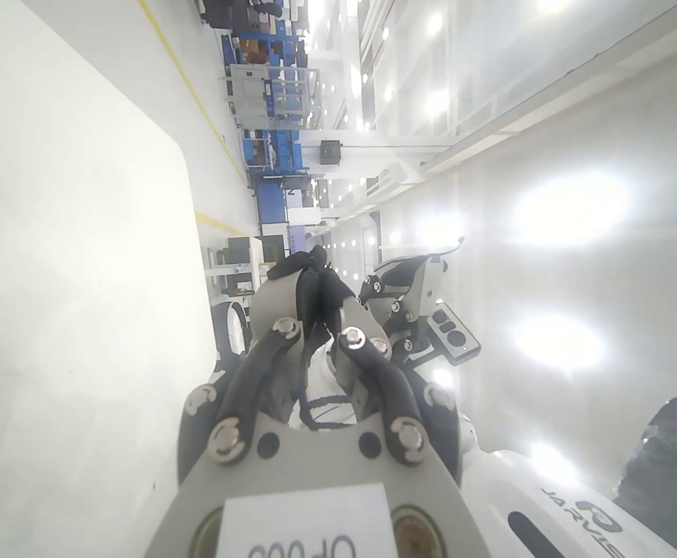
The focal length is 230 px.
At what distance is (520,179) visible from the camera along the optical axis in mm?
3685

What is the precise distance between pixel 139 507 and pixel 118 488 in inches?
2.50

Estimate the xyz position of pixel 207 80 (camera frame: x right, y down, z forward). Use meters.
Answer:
(-1.681, -2.809, 3.359)

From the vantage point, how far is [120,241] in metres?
0.341

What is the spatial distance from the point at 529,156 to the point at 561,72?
0.981 m

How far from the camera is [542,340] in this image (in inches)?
138.52

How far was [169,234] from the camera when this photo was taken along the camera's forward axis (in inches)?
19.30

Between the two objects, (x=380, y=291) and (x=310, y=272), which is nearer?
(x=310, y=272)

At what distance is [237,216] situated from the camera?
14.550 ft

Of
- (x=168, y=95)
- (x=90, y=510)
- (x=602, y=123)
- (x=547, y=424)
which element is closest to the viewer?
(x=90, y=510)

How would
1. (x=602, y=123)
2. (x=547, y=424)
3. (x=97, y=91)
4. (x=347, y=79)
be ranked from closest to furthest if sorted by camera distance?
1. (x=97, y=91)
2. (x=602, y=123)
3. (x=547, y=424)
4. (x=347, y=79)

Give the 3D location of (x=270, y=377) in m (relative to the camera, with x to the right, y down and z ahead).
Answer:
(-0.019, 0.034, 0.081)

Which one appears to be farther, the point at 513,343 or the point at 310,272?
the point at 513,343

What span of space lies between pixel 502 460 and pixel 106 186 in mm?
707

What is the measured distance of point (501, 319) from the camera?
405.9cm

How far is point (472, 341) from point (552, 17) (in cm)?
486.9

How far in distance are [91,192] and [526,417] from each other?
544.8 cm

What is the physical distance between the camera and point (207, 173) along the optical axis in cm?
292.4

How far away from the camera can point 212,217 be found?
3.006 metres

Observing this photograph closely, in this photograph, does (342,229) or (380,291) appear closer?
(380,291)

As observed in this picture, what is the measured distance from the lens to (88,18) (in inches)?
47.61

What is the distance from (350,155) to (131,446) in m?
6.456

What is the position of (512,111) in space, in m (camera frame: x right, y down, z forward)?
(2.698, -2.386, 3.400)
